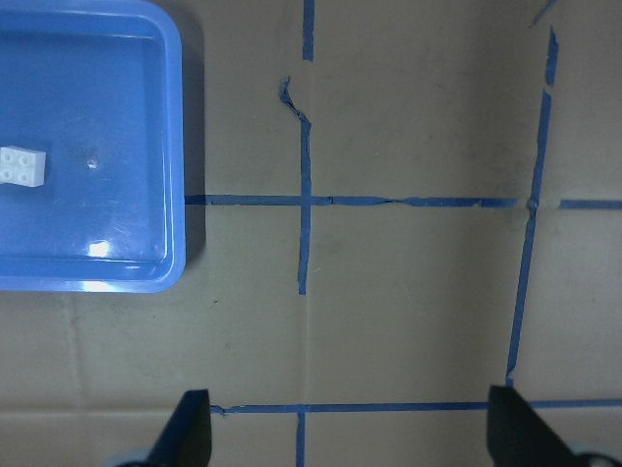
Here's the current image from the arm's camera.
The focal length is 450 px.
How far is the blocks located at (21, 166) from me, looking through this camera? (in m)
Roughly 0.425 m.
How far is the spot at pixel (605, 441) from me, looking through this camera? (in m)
Roughly 0.551 m.
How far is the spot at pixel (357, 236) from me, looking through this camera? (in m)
Roughly 0.475 m.
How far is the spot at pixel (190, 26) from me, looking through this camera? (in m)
Roughly 0.420 m.
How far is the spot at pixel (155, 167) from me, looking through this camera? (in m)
Roughly 0.450 m.
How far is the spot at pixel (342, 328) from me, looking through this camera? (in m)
Roughly 0.500 m.
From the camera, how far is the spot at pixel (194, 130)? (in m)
Roughly 0.443 m.
